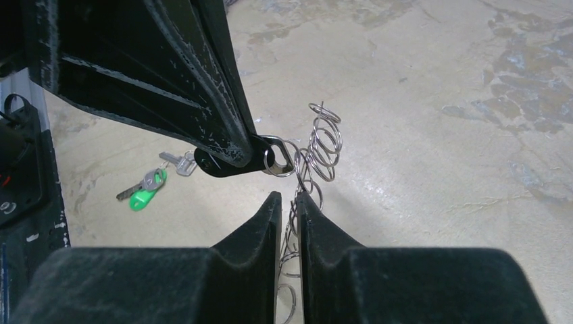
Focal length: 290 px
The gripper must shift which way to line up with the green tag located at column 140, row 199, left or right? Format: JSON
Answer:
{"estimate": "left"}
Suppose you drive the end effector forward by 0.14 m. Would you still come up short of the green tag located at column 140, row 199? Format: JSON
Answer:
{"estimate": false}
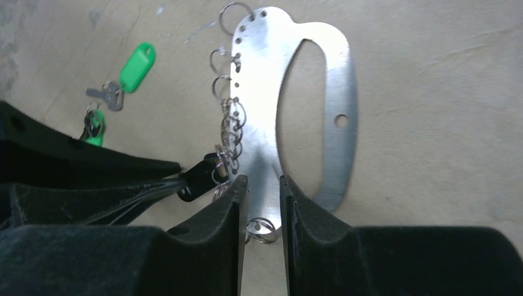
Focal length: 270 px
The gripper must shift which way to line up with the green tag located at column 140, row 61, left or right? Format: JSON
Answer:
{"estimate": "left"}
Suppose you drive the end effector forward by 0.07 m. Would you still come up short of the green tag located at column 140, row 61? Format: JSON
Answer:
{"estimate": true}
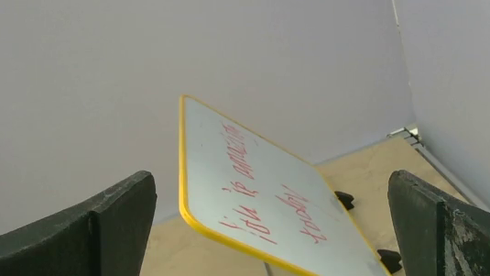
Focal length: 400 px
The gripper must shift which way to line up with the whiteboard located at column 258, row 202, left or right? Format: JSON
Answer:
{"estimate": "left"}
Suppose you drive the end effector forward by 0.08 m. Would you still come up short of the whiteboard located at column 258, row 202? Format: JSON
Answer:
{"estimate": true}
